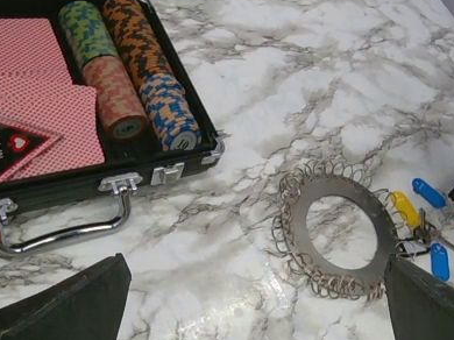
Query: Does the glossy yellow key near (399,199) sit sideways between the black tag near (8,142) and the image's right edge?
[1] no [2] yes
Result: [2]
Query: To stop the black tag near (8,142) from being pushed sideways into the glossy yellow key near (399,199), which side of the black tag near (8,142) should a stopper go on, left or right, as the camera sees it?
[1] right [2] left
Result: [1]
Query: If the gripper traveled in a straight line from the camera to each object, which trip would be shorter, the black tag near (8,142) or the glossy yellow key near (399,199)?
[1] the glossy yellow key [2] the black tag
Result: [2]
